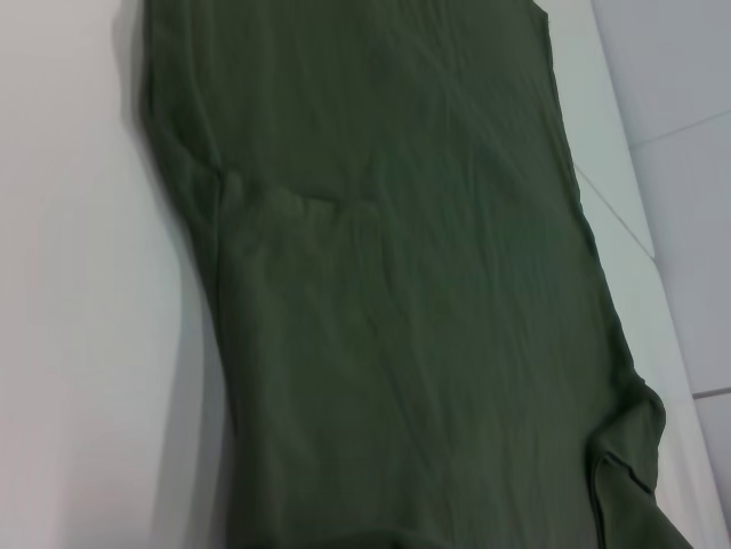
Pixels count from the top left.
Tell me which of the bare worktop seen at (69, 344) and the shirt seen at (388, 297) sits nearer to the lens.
the bare worktop
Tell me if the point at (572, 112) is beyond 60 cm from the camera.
yes
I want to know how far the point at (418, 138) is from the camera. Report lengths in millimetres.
approx. 391 mm
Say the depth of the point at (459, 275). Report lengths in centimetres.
approx. 38.4 cm
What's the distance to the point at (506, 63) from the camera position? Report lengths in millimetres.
approx. 593 mm
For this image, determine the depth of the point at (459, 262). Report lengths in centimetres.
approx. 38.9 cm
